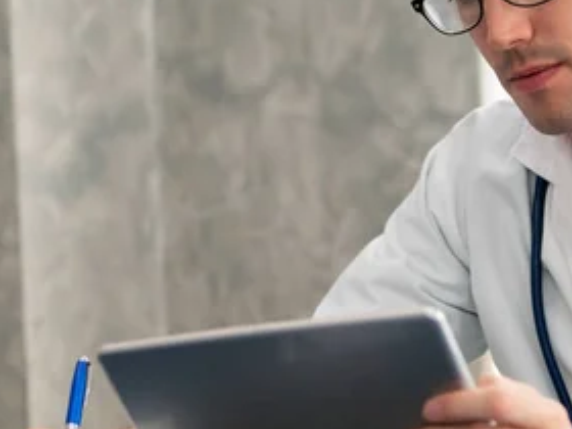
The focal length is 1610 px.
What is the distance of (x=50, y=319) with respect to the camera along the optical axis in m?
3.46

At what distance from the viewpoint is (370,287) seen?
1859 millimetres

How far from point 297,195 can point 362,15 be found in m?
0.40

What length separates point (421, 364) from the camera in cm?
102

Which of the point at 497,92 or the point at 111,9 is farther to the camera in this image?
the point at 111,9

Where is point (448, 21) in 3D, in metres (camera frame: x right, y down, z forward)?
(0.17, -0.20, 1.65)

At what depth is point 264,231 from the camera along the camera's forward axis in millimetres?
3361

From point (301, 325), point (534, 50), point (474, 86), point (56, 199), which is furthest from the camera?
point (56, 199)

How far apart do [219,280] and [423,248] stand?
161 centimetres

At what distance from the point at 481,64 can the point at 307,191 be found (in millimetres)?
528

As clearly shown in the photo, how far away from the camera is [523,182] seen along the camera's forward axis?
70.5 inches

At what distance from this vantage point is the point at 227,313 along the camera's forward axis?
344 centimetres

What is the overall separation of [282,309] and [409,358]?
90.8 inches

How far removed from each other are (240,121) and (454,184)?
1.55 m

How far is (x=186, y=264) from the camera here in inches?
139

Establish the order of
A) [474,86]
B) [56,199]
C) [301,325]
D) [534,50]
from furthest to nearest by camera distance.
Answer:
[56,199] → [474,86] → [534,50] → [301,325]

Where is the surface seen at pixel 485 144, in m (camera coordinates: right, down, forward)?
(0.23, -0.08, 1.86)

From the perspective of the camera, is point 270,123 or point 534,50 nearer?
point 534,50

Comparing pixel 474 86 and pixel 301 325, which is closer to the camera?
pixel 301 325

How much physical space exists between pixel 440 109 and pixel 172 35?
2.57 ft

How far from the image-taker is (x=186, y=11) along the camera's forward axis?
3.49 m

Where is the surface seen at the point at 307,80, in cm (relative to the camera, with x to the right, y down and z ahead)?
(4, -27, 325)

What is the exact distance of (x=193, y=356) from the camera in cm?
108
